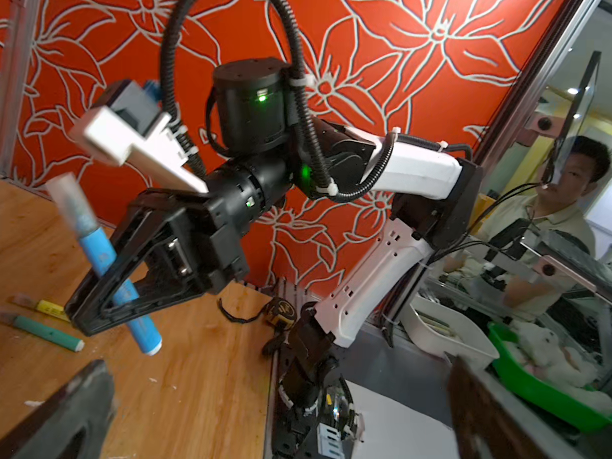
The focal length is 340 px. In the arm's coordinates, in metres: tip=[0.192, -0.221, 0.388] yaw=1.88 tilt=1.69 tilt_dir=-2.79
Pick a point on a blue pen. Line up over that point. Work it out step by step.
Blue pen: at (64, 190)
Spot straight below the gripper: below the image
Gap right in the image ≈ -0.117 m
Gap up in the image ≈ 0.117 m
Image right, in the arm's axes = (cos(yaw), sin(yaw)) = (cos(1.88), sin(1.88)) = (-0.304, 0.953)
Image up, in the arm's axes = (-sin(yaw), cos(yaw)) = (-0.953, -0.304)
Move = gap right * image right + gap up * image up = -0.117 * (-0.304, 0.953) + 0.117 * (-0.953, -0.304) = (-0.076, -0.147) m
Goal = tip + move = (0.192, -0.221) + (-0.076, -0.147) = (0.116, -0.368) m
Length of the move = sqrt((-0.076)^2 + (-0.147)^2) = 0.165 m
Lined up before the move (within 0.02 m)? 0.165 >= 0.02, so no
